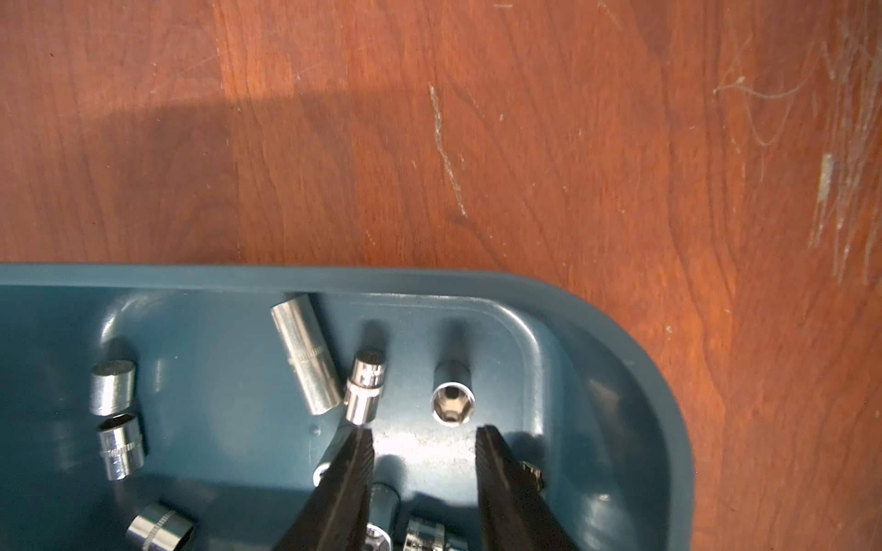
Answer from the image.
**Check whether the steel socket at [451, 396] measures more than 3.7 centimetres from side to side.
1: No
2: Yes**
1: No

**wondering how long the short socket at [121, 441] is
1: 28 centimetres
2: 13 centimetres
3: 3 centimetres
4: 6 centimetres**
3: 3 centimetres

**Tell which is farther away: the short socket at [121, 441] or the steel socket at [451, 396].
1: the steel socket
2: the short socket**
2: the short socket

